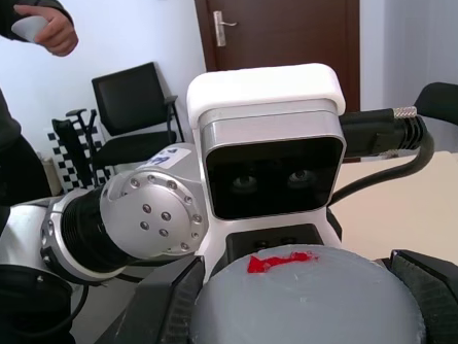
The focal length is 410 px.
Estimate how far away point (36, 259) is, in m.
0.270
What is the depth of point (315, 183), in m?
0.132
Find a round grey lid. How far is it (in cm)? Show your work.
Location: (309, 332)
Edges: (191, 340), (423, 340)
Span in pixels = 423 − 191 = 232 px
True span ≈ 4.3 cm
Distance from the camera = focal length × true span / span in pixels = 410 × 4.3 / 232 = 7.6 cm
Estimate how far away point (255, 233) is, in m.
0.151
